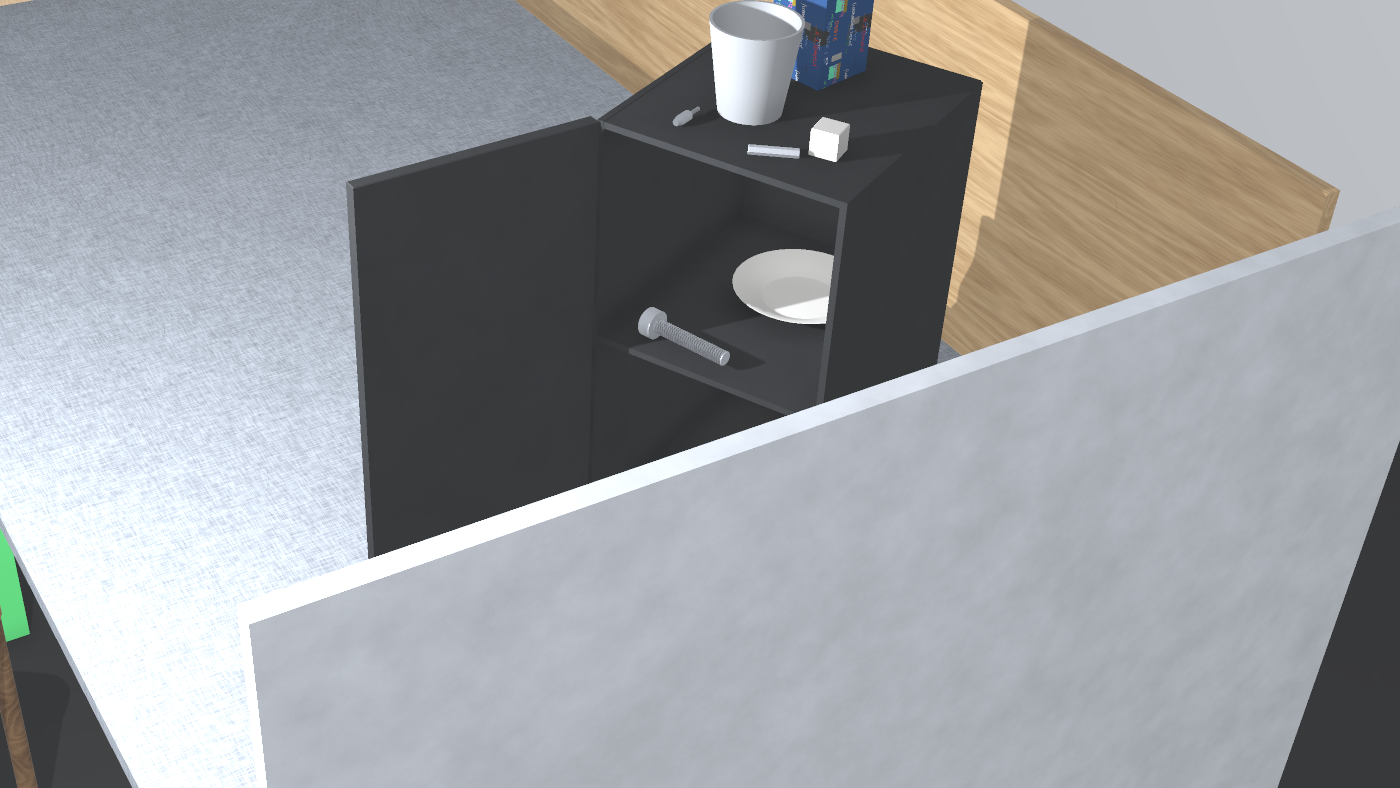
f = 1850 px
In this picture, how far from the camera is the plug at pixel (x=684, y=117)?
1.75 meters.
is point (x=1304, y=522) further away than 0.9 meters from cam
Yes.
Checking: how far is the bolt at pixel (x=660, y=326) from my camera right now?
1.88 meters.
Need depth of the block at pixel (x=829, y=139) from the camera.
1.70 meters.
